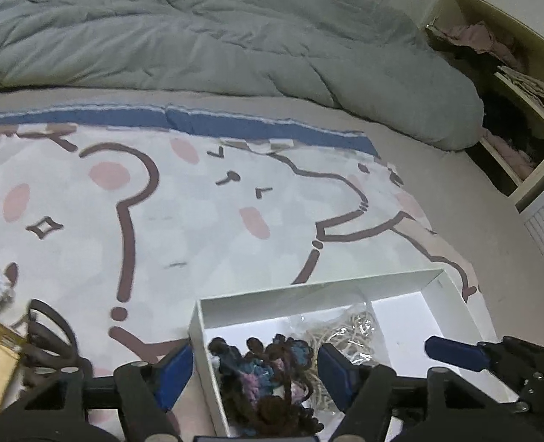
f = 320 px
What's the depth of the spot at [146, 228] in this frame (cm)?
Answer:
Close to 28.9 cm.
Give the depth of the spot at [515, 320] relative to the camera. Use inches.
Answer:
The camera is 19.3 in from the spot at [515, 320].
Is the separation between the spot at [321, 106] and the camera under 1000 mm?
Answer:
yep
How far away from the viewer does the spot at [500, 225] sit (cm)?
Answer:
About 74.6 cm.
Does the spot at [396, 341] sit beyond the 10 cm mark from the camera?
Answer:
yep
